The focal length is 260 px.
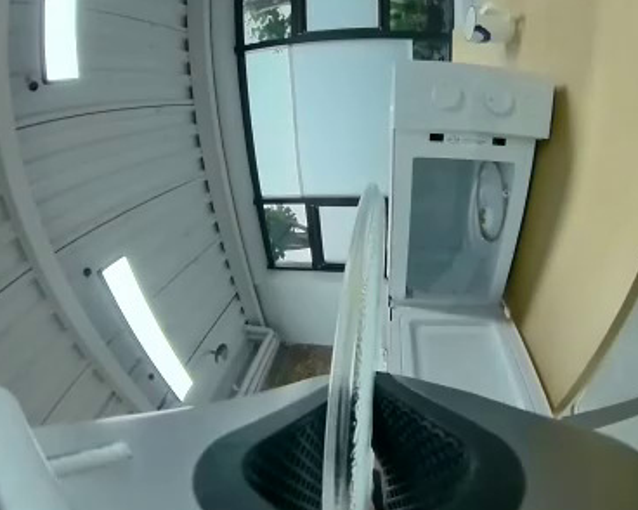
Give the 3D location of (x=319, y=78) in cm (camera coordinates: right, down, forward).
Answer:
(-5.7, -215.2, 288.4)

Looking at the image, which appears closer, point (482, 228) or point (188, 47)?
point (482, 228)

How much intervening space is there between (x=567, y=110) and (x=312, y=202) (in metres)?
3.486

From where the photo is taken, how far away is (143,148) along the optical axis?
2.601 metres

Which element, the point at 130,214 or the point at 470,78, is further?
the point at 130,214

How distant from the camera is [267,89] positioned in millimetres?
3140

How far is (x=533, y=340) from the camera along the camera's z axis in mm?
336

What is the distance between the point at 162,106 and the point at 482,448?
12.556 feet

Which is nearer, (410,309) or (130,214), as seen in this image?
(410,309)

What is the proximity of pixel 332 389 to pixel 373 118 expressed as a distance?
3.388m

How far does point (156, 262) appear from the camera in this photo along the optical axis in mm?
2839

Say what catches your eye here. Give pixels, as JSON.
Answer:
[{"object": "tall window", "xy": [318, 108]}]

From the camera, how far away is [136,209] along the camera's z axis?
2.583 metres

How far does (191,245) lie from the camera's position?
338.1 centimetres

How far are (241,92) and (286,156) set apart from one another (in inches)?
42.79

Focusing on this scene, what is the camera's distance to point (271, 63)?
116.71 inches

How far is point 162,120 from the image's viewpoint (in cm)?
281.9

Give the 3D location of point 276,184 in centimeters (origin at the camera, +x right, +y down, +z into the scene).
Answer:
(-61.5, -98.9, 368.9)
